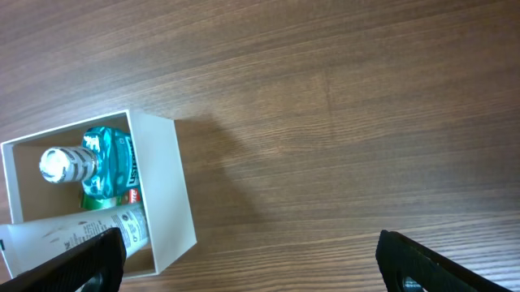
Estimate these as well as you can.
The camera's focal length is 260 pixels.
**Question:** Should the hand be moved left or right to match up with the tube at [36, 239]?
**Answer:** left

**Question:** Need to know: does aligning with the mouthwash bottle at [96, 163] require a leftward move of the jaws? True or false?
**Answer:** true

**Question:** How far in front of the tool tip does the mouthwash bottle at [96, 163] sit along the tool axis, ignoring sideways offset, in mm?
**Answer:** 149 mm

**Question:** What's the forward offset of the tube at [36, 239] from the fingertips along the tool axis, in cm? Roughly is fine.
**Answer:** 8 cm

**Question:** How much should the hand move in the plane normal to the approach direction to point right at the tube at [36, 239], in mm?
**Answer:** 174 mm to the left; 82 mm down

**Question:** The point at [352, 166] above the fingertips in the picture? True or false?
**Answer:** true

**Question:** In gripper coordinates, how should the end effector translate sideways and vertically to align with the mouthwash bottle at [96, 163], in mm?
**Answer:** 156 mm to the left; 50 mm down

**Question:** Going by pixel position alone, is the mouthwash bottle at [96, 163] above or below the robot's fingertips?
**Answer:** above

